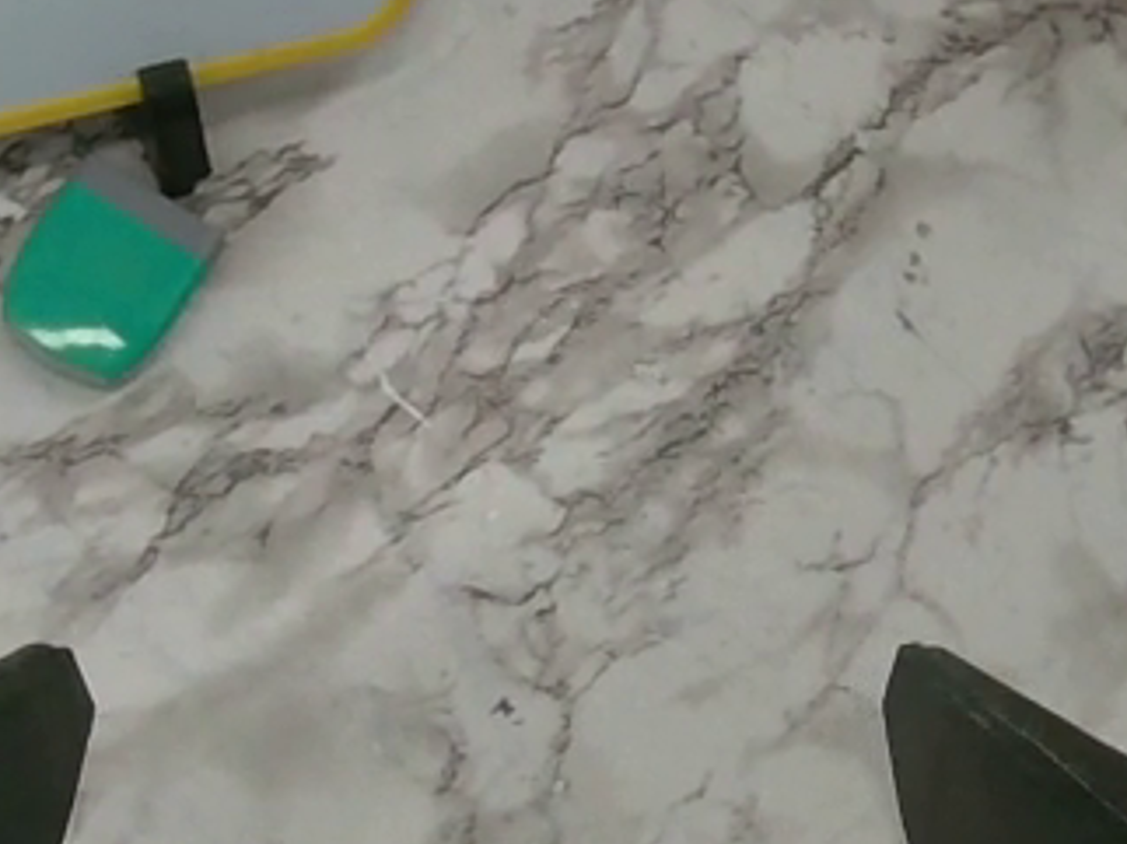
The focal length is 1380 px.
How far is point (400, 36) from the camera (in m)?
0.42
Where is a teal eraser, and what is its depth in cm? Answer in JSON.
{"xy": [110, 264], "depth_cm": 35.9}
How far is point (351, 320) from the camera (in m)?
0.40
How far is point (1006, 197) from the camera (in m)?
0.49
